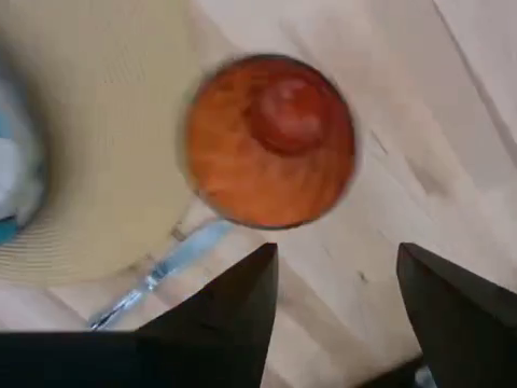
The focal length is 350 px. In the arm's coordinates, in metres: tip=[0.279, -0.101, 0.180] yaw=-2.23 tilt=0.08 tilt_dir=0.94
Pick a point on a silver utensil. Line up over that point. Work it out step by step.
Silver utensil: at (206, 237)
Where the gripper would land: (336, 137)
Gap right in the image ≈ -0.116 m
Gap up in the image ≈ -0.095 m
Image right, in the arm's axes = (cos(yaw), sin(yaw)) = (cos(-2.23), sin(-2.23)) = (-0.612, -0.790)
Image up, in the arm's axes = (-sin(yaw), cos(yaw)) = (0.790, -0.612)
Move = gap right · image right + gap up · image up = -0.116 · (-0.612, -0.790) + (-0.095) · (0.790, -0.612) = (-0.004, 0.150) m
Goal = tip + move = (0.279, -0.101) + (-0.004, 0.150) = (0.275, 0.049) m
Length of the move = √((-0.004)² + 0.150²) = 0.150 m
Lined up before moving (within 0.02 m)? 0.150 ≥ 0.02, so no
